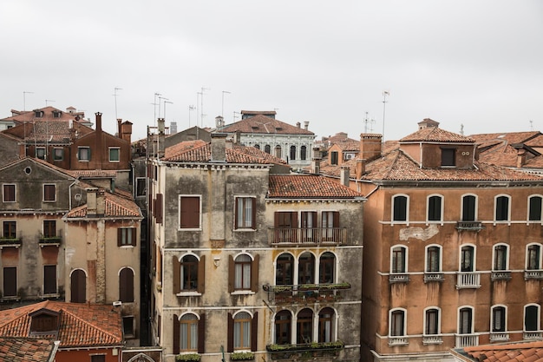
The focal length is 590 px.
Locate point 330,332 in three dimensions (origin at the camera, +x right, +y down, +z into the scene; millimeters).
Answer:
(3107, 8056, 31062)

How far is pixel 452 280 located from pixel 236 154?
1362cm

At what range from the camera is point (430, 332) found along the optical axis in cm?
3189

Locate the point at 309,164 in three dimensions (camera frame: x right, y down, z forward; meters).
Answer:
(4.24, -1.85, 65.75)

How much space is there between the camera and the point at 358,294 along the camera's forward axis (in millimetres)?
31094

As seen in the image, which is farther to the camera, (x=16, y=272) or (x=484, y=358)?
(x=16, y=272)

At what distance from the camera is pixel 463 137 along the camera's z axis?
33.2 m

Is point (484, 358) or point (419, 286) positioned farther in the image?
point (419, 286)

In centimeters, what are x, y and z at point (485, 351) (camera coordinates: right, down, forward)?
(502, 399, 1374)

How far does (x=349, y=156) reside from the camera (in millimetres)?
59875

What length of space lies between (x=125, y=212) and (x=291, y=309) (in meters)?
10.9

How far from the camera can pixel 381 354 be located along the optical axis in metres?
31.2

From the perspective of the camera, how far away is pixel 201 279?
96.2 ft

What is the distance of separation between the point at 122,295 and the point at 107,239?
11.2ft

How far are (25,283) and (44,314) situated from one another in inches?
312

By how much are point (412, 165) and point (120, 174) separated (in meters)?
23.8

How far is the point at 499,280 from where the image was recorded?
32.3m

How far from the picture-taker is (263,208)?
29.7m

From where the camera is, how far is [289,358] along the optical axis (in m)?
30.2

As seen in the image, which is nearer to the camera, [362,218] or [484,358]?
[484,358]

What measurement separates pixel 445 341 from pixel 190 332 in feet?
45.4
